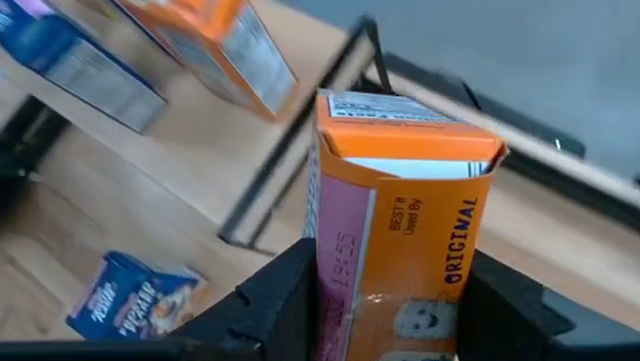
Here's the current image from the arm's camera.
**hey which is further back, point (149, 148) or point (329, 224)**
Point (149, 148).

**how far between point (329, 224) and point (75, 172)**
602 mm.

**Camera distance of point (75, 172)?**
579 mm.

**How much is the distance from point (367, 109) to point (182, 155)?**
288 mm.

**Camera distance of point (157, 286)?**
402 mm.

